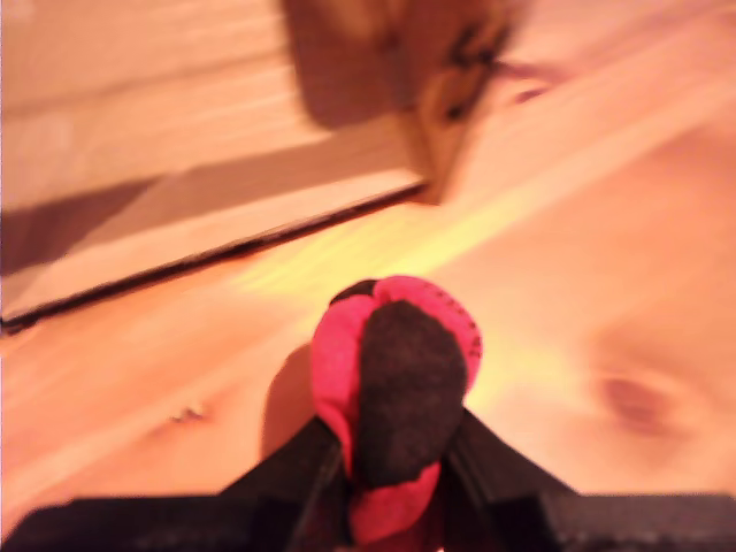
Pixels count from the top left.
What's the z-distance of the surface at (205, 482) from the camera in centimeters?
roughly 13.5 centimeters
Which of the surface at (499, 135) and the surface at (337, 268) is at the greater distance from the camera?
the surface at (499, 135)
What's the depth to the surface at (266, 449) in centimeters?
roughly 14.1 centimeters
